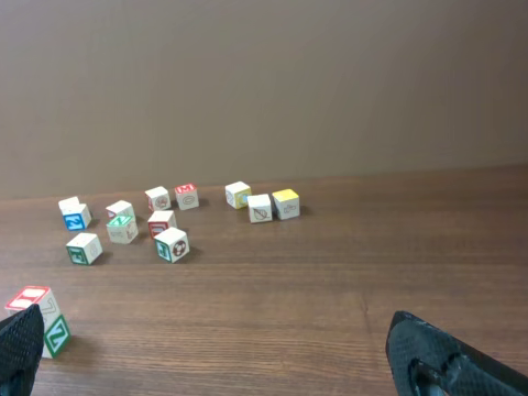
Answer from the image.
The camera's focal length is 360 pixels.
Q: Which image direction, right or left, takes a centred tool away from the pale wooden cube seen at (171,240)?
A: right
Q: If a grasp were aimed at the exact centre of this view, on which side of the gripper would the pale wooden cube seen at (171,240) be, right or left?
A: left
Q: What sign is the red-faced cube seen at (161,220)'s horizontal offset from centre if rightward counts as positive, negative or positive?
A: negative
